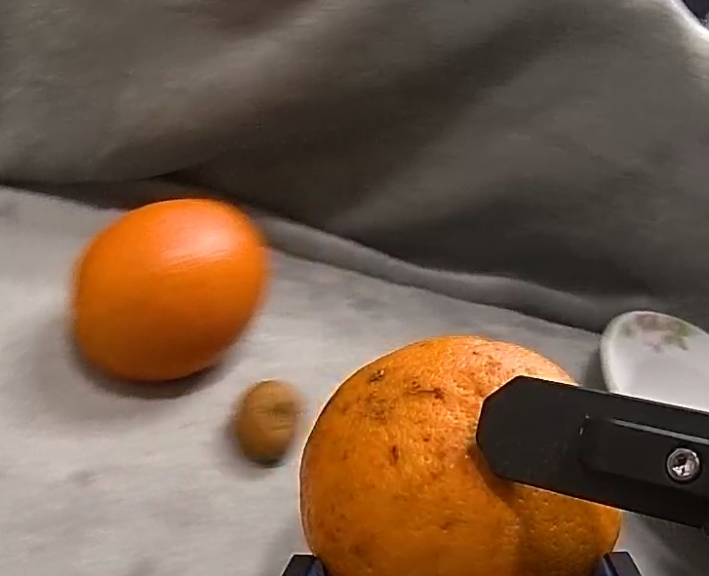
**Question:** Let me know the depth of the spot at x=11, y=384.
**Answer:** 7.4 in.

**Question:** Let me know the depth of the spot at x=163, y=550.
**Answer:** 6.4 in.

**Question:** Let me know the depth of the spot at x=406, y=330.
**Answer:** 11.3 in.

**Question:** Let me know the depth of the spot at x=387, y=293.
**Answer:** 12.0 in.

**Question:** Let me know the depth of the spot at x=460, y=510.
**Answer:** 4.0 in.

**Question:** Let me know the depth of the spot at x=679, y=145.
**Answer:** 11.0 in.

